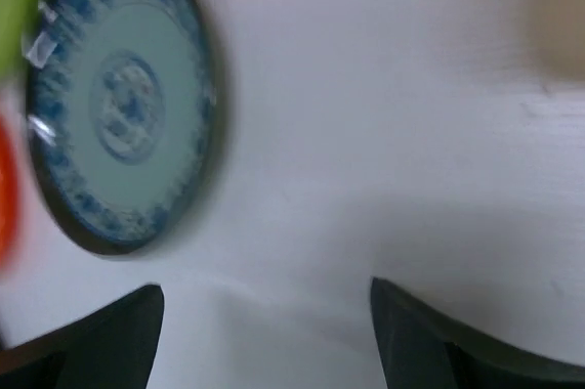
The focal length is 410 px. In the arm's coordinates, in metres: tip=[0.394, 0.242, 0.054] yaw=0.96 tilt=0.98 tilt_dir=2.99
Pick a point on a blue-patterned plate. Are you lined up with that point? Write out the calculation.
Blue-patterned plate: pixel (121, 94)
Going straight down, the gripper lands at: (302, 282)
Gap right in the picture ≈ -0.106 m
Gap up in the picture ≈ 0.096 m
Picture right, in the arm's axes = (cos(yaw), sin(yaw)) = (cos(0.96), sin(0.96)) = (0.574, 0.819)
Picture up, in the arm's axes = (-sin(yaw), cos(yaw)) = (-0.819, 0.574)
Move = gap right × picture right + gap up × picture up = -0.106 × (0.574, 0.819) + 0.096 × (-0.819, 0.574) = (-0.139, -0.032) m
Target = tip + move = (0.394, 0.242) + (-0.139, -0.032) = (0.255, 0.210) m
Distance to move = √((-0.139)² + (-0.032)²) = 0.143 m
Lined up (within 0.02 m)? 0.143 ≥ 0.02, so no
